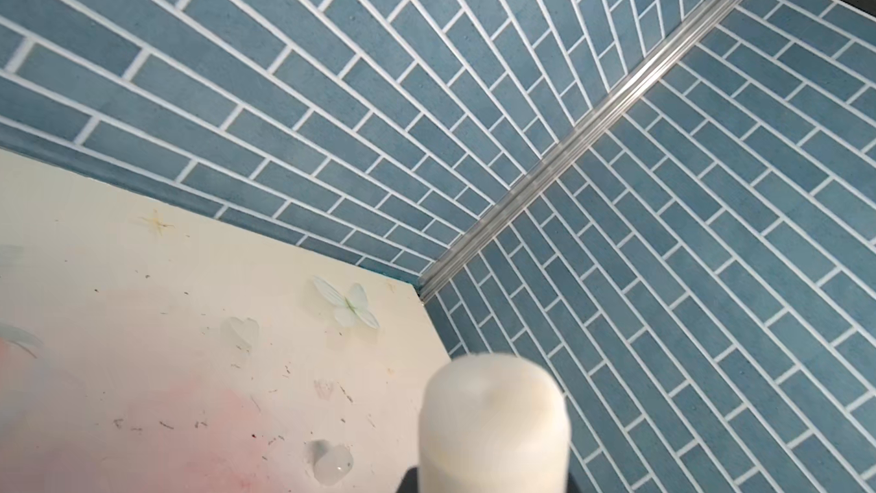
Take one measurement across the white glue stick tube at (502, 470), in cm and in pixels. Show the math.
Real span ~ 2.2 cm
Endpoints: (419, 469), (567, 471)
Span in the image = sqrt((567 - 419)**2 + (471 - 469)**2) = 148 px
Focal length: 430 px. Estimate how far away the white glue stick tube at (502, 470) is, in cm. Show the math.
Depth = focal length * real span / span in the image = 430 * 2.2 / 148 = 6.4 cm
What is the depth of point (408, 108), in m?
0.585
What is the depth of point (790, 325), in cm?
59.6
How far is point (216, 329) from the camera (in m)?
0.421
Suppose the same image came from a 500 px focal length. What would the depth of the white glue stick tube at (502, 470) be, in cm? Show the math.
Depth = focal length * real span / span in the image = 500 * 2.2 / 148 = 7.4 cm
